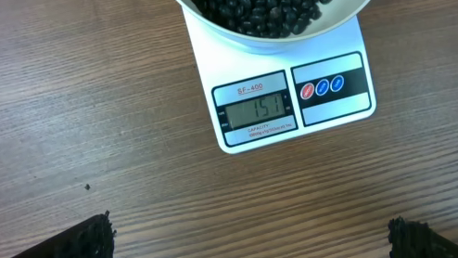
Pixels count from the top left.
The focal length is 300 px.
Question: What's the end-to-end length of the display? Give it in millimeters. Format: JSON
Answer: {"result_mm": 49}

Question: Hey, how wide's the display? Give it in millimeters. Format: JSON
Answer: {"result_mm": 21}

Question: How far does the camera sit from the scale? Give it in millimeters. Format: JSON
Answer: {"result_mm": 272}

